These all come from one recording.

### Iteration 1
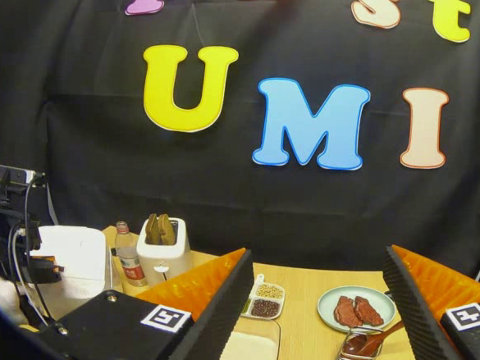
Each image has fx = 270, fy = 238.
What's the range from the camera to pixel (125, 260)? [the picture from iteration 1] 0.594 metres

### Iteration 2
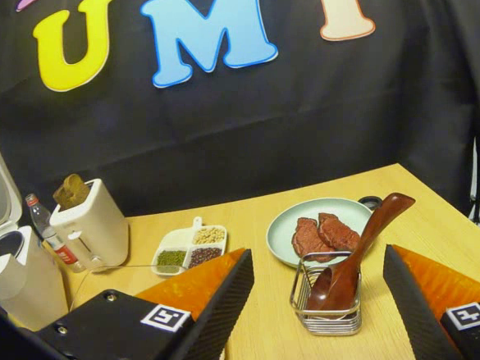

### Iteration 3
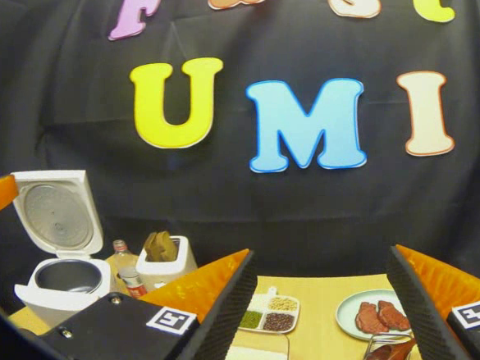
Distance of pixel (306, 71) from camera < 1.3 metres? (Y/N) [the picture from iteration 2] Y

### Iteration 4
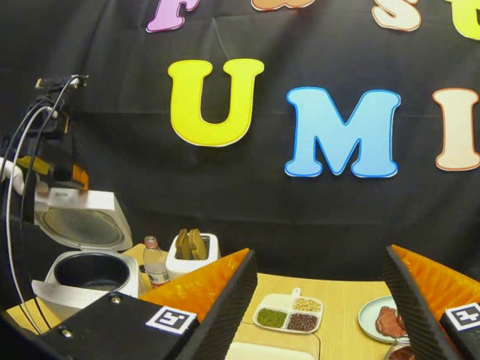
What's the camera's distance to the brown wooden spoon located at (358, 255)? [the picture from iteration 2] 0.257 metres
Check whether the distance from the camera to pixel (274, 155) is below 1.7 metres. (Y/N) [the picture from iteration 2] Y
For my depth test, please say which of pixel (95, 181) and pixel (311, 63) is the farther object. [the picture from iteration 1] Pixel (95, 181)
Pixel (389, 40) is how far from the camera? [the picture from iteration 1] 0.628 metres
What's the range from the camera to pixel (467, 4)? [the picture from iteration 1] 0.502 metres
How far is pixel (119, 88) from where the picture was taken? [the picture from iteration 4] 0.898 metres
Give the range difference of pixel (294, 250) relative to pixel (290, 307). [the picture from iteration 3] 0.215 metres
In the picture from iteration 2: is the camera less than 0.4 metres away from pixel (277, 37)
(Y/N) N
